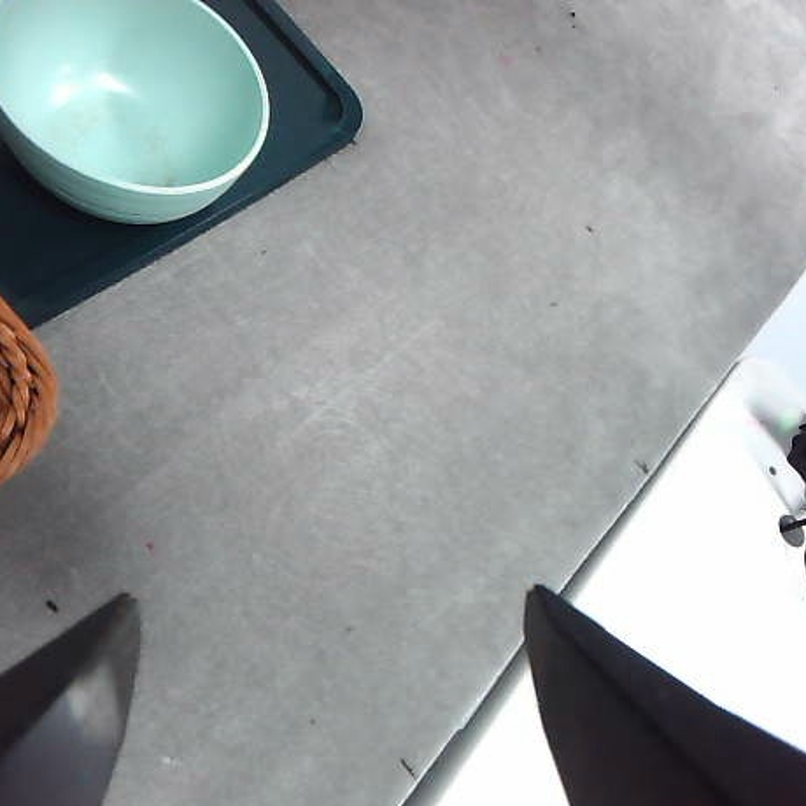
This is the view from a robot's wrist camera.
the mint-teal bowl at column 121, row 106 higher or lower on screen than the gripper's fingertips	Higher
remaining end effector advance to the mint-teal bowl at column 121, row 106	31.8 centimetres
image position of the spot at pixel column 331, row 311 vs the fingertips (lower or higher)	Higher
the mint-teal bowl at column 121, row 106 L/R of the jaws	Left
